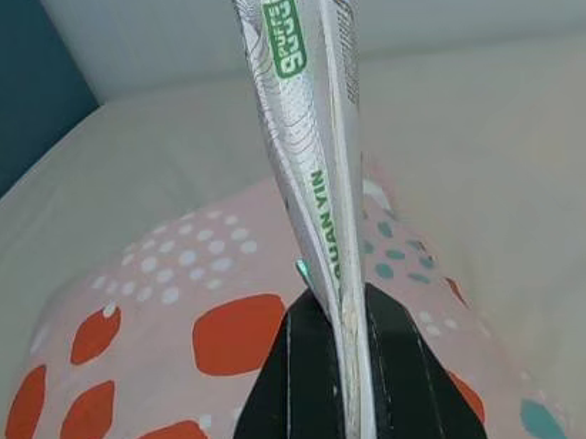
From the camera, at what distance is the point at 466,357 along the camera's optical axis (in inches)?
12.28

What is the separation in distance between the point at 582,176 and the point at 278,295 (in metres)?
0.37

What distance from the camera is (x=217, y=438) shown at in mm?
272

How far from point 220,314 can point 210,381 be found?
0.175ft

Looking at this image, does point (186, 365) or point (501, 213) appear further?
point (501, 213)

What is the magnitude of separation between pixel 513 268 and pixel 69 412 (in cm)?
36.9

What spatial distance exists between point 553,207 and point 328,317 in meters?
0.52

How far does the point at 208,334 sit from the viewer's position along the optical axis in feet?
1.10

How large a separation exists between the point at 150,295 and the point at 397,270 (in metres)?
0.17

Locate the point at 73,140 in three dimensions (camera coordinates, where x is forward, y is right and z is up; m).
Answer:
(1.037, -0.394, 0.142)

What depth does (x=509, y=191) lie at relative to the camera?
58.0cm

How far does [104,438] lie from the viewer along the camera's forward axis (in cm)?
29.4

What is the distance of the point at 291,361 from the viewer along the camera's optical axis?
76 millimetres

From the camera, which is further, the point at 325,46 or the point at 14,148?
the point at 14,148

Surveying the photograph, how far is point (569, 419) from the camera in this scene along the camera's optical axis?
0.38 metres

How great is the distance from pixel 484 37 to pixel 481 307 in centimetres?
47.5

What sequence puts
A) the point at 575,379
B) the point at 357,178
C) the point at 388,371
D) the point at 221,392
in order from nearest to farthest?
the point at 388,371 < the point at 357,178 < the point at 221,392 < the point at 575,379

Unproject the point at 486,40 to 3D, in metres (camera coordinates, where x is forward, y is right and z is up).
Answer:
(0.805, 0.271, 0.249)

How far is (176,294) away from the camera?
380 millimetres

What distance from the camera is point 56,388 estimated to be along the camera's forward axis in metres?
0.35

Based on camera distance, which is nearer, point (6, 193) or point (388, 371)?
point (388, 371)

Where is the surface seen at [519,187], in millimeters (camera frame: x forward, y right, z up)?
(581, 229, 32)

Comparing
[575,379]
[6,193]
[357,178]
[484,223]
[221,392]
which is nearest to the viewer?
[357,178]
